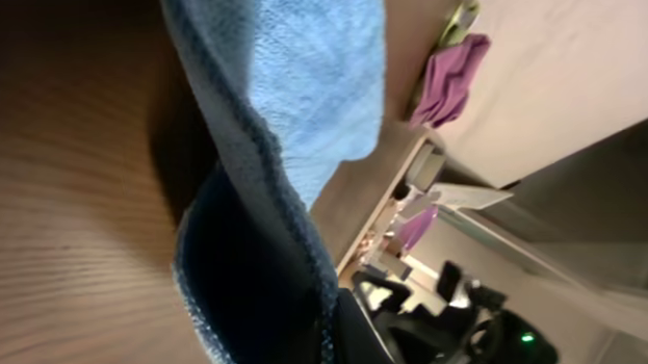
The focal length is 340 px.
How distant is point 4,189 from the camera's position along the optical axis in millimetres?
86

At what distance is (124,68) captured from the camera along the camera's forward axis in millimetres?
96

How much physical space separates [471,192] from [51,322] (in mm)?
1590

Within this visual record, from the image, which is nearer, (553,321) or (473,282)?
(473,282)

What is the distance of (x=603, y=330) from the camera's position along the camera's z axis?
259.2 centimetres

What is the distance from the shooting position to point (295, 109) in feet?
0.64

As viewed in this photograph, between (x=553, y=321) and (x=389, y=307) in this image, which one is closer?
(x=389, y=307)

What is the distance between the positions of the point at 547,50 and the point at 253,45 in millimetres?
671

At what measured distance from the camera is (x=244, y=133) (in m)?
0.09

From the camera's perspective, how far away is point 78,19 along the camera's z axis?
7.9cm

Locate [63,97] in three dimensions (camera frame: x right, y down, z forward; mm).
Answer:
(-67, -22, 86)

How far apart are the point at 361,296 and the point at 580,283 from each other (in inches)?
89.84

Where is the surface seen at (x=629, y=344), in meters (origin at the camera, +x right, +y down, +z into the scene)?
(2.260, 1.203, 2.467)

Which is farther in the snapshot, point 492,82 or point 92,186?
point 492,82

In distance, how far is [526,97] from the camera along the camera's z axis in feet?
2.52

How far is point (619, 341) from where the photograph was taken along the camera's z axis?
8.205 feet

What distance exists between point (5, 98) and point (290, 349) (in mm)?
84

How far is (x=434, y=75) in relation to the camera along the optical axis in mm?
475

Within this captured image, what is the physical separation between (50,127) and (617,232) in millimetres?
2586

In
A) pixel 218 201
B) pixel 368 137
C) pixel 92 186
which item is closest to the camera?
pixel 92 186

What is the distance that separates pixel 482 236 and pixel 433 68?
2680mm

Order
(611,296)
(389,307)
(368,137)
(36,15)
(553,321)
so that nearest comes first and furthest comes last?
1. (36,15)
2. (368,137)
3. (389,307)
4. (611,296)
5. (553,321)

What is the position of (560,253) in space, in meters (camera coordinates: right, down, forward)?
(1.464, 0.442, 2.071)
